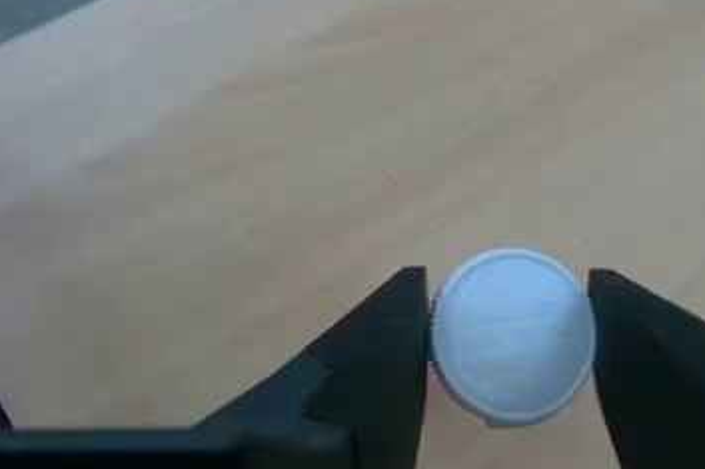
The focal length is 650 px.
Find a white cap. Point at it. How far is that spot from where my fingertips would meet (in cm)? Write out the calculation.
Where the fingertips would meet: pixel (511, 296), depth ≈ 11.0 cm
White cap: pixel (514, 324), depth ≈ 10.2 cm
Forward = object depth - fingertip depth = 10.2 - 11.0 = -0.8 cm
Right of the fingertips ≈ 0.0 cm
Down from the fingertips ≈ 0.3 cm
Straight-line distance = sqrt(forward^2 + right^2 + down^2) = sqrt((-0.8)^2 + 0.0^2 + 0.3^2) = 0.9 cm
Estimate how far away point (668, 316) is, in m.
0.085
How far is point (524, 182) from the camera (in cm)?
18.5
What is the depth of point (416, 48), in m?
0.199
